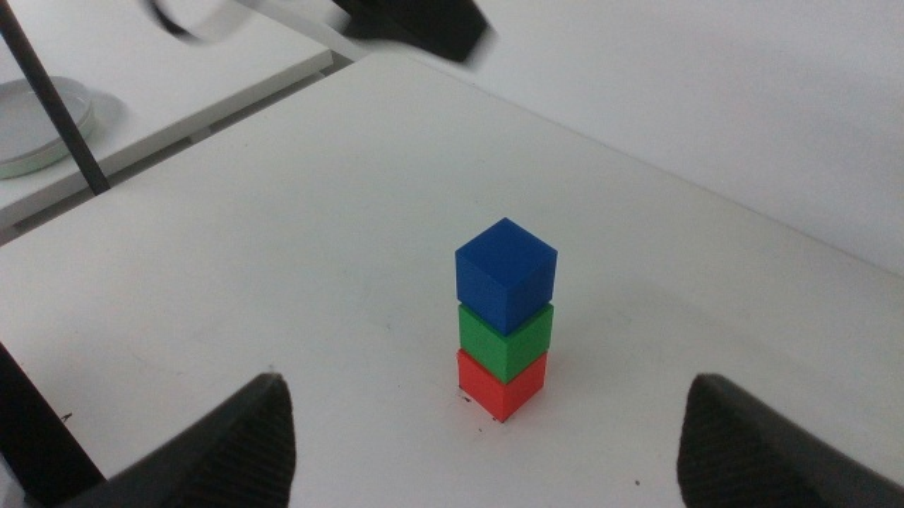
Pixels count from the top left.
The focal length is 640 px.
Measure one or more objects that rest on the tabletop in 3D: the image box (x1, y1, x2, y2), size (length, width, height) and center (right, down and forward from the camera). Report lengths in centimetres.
- red cube: [458, 350, 547, 422]; [6.6, 3.4, 4.9]; [4.0, 10.7, 50.1] cm

